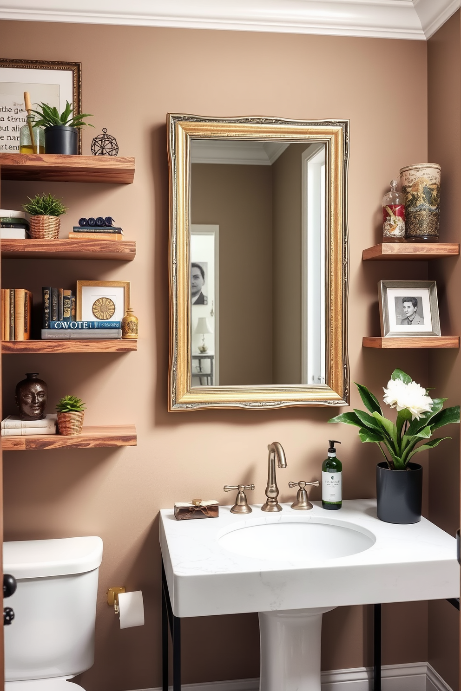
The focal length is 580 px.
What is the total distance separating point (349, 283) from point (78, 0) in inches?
49.7

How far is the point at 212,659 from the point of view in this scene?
2.03 meters

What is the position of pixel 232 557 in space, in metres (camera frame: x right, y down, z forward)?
(0.00, 0.56, 1.54)

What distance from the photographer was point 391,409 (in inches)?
82.3

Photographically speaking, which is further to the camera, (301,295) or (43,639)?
(301,295)

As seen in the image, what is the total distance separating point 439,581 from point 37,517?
1.24 m

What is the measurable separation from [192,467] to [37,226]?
0.92m

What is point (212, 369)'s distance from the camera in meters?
1.95

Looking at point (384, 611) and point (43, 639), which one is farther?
point (384, 611)

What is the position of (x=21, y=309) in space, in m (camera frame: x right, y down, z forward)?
(-0.62, -0.11, 1.73)

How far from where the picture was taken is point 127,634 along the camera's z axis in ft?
6.46

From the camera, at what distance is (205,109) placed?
6.37 feet

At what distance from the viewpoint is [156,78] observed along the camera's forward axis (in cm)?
191

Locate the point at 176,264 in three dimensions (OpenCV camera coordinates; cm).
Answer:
(-17, -26, 190)

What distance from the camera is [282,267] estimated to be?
1.99m

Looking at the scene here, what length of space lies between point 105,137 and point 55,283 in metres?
0.49

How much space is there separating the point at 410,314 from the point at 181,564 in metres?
1.10

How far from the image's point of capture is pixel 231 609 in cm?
145

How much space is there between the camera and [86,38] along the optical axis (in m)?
1.88

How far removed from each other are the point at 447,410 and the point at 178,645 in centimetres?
104

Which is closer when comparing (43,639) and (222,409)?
(43,639)
